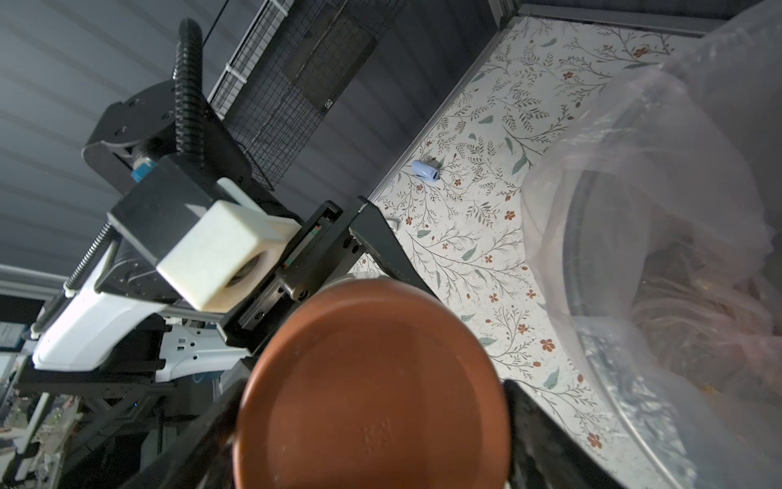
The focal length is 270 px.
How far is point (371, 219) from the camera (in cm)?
16.0
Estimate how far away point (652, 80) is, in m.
0.147
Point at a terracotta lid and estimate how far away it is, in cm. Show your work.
Pixel: (373, 401)
Edges: (247, 383), (500, 383)
Span in the image = 500 - 247 = 253 px
True span: about 6.9 cm
Distance = focal length * true span / span in the image = 270 * 6.9 / 253 = 7.4 cm
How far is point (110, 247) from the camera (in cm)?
23.3
